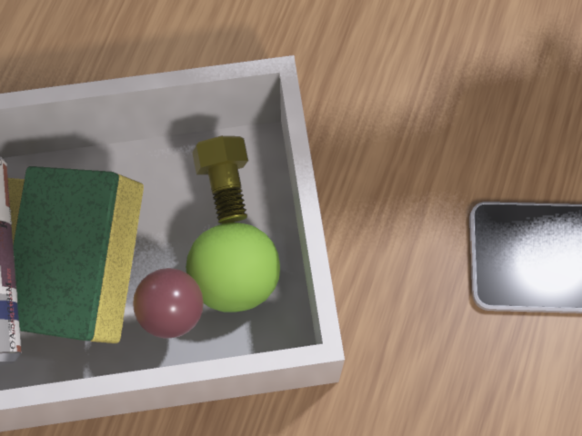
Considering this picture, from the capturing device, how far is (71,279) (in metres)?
0.560

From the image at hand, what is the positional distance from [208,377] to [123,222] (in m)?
0.107

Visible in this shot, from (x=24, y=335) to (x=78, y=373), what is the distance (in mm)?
45

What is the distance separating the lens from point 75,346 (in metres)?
0.624

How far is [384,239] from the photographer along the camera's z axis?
2.136ft

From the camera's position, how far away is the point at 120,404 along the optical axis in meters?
0.579

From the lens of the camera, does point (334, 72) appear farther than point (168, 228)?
Yes

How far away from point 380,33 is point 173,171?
0.186m

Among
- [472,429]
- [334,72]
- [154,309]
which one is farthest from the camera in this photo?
[334,72]

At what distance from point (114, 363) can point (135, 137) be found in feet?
0.523

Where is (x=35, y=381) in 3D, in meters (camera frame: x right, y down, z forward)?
(-0.166, 0.106, 0.616)

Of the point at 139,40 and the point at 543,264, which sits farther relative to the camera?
the point at 139,40

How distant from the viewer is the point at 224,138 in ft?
1.946

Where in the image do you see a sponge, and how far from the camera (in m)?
(75, 252), 0.562 m

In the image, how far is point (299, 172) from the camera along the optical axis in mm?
587

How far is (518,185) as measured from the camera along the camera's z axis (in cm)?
66.4

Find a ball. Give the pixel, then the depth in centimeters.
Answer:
(167, 302), 56.2 centimeters

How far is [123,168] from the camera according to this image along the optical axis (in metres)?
0.666

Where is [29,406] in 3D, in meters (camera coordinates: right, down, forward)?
(-0.149, 0.107, 0.542)
